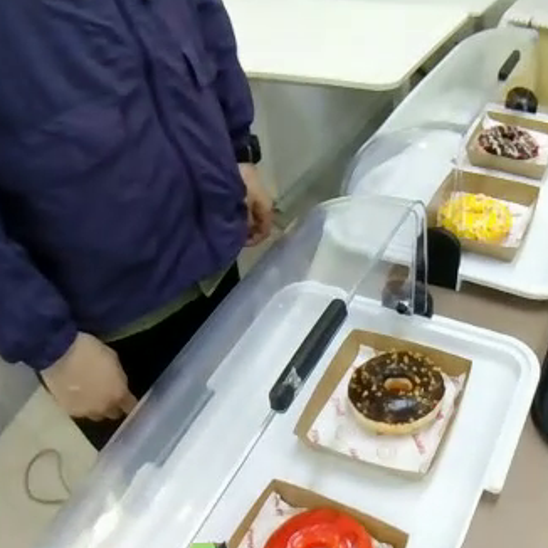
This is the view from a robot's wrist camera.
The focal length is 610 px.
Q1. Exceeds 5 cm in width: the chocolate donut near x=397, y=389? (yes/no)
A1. yes

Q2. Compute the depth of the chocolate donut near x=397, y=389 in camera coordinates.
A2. 58.1 cm

